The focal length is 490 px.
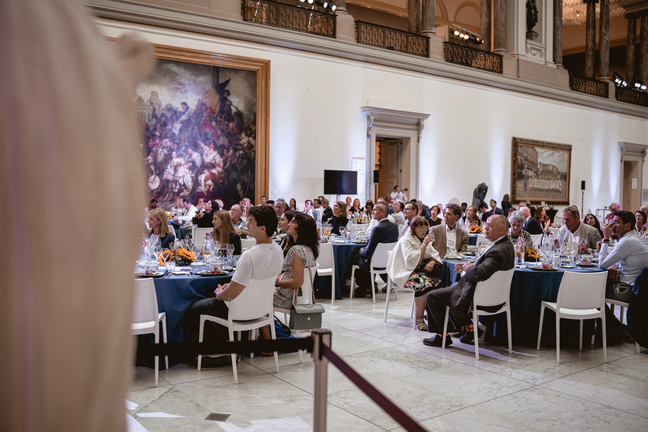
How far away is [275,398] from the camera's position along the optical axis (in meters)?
3.70

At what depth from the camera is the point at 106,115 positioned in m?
0.38

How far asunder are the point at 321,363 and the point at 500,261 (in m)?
3.32

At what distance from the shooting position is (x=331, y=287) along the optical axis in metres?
7.55

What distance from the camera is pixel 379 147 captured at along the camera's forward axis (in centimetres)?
2117

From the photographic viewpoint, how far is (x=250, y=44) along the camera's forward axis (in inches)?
490

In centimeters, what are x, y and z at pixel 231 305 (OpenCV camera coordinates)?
(-77, 75, 411)

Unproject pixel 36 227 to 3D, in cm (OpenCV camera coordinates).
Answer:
(-20, 1, 34)

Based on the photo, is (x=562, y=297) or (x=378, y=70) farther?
(x=378, y=70)

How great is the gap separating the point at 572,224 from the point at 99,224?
721 centimetres

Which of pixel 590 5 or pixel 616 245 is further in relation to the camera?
pixel 590 5

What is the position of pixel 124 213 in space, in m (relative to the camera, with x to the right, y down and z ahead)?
(-0.16, 0.00, 0.40)

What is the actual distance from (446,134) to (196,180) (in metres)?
8.43

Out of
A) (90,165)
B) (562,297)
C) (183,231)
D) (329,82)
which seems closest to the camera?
(90,165)

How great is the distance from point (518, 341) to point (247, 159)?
8.64m

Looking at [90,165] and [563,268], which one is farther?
[563,268]

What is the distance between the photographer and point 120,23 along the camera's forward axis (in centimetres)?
1085

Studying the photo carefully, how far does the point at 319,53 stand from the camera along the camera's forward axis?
13.5 metres

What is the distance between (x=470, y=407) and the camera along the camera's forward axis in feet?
11.8

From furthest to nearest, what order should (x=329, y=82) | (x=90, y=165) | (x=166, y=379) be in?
1. (x=329, y=82)
2. (x=166, y=379)
3. (x=90, y=165)

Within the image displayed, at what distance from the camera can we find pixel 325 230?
27.8ft

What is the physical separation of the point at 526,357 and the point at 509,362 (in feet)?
0.90

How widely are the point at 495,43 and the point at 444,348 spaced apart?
49.8ft
